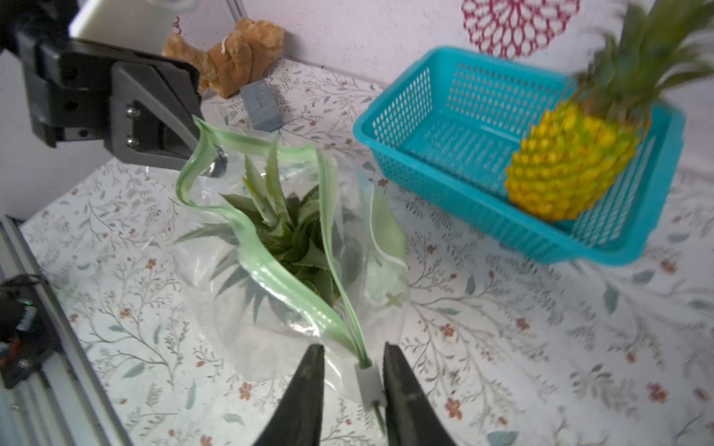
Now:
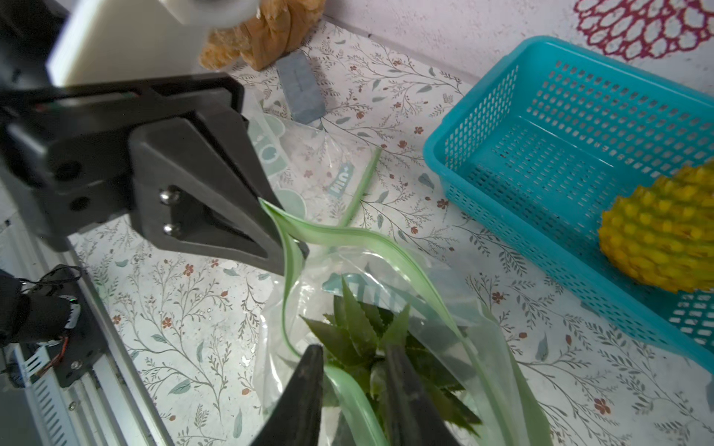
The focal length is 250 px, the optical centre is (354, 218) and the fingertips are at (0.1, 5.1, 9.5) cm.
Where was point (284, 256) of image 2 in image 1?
[197, 144]
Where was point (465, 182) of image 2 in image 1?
[393, 151]
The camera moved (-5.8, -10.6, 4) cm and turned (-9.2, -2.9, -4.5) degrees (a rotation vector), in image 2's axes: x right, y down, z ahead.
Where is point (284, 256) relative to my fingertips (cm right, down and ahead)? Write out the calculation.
Same point in image 1: (197, 144)
Lens distortion: small
Corrected for the turn = (197, 144) rotated by (9.2, 2.9, 4.5) degrees = (212, 88)
Disparity in y = 88 - 256 = -168 px
Pixels from centre = 88 - 218 = -130 px
Depth = (focal length * move down - pixels from centre * move ahead) / disparity = (250 * (-10.6) - (-130) * 4) / (-168) = (-2650 - (-520)) / (-168) = -2130 / (-168) = 12.7 cm
Right of the camera = (x - centre x) * depth / focal length = (284 - 354) * 12.7 / 250 = -3.6 cm
Down from the camera = (y - centre y) * depth / focal length = (256 - 218) * 12.7 / 250 = 1.9 cm
Offset = (right, down, depth) - fingertips = (-3.6, 1.9, 12.7) - (0.1, 5.1, 9.5) = (-3.7, -3.2, 3.2) cm
If I closed now, would that point be between the fingertips? no
